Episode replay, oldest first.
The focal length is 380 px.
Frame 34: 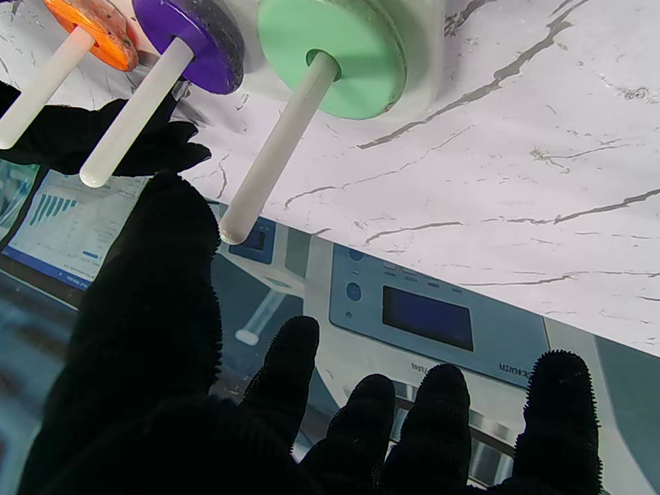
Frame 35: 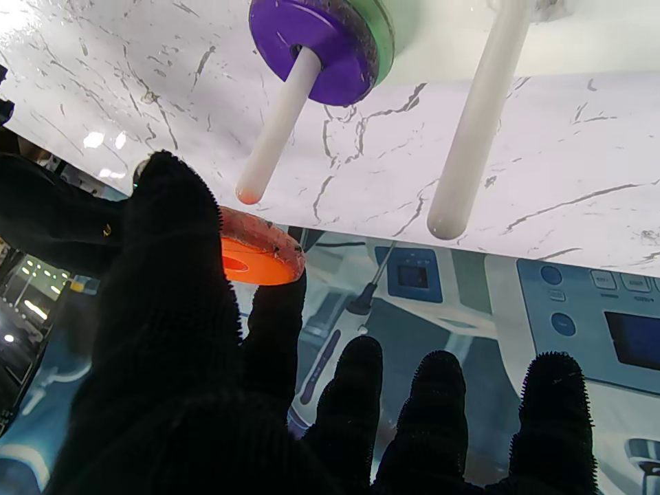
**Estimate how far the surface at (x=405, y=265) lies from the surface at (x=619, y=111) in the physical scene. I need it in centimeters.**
46cm

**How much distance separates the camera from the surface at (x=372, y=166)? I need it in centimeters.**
28cm

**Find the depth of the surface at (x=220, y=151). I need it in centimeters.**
37cm

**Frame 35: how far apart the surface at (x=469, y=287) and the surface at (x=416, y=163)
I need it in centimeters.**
33cm

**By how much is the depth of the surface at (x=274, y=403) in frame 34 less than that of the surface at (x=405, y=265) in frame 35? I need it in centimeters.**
49cm

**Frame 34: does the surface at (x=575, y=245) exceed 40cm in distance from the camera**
No

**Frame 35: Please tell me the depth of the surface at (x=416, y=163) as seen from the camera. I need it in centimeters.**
26cm

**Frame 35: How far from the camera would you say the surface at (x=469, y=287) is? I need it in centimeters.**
53cm

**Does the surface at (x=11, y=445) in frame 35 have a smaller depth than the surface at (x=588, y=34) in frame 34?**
No

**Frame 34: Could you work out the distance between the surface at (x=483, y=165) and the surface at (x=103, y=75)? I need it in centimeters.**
29cm

